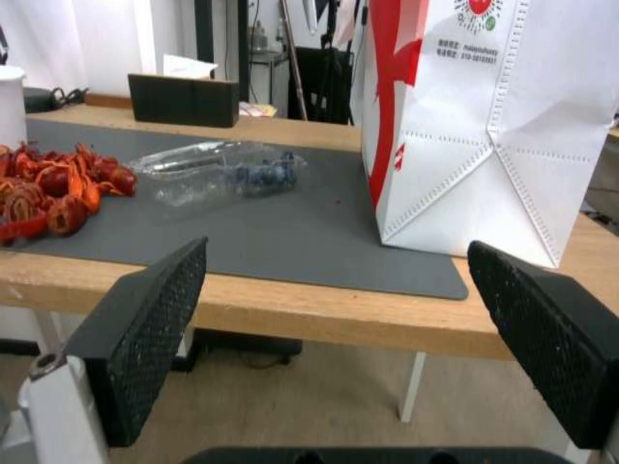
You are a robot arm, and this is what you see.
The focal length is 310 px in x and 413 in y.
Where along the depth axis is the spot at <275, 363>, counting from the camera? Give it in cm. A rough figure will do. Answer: About 124 cm from the camera.
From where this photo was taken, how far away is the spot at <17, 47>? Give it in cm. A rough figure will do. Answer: 80 cm.
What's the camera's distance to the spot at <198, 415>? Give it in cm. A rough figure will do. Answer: Depth: 106 cm.
